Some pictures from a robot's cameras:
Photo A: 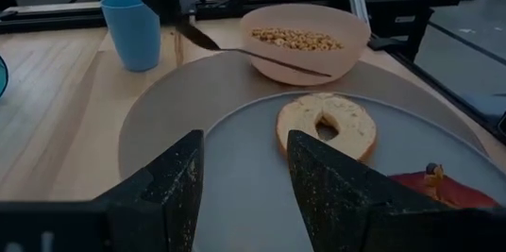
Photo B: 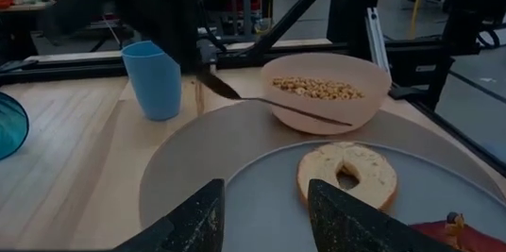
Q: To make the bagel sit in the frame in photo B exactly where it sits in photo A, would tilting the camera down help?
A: yes
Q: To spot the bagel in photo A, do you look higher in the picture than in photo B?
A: yes
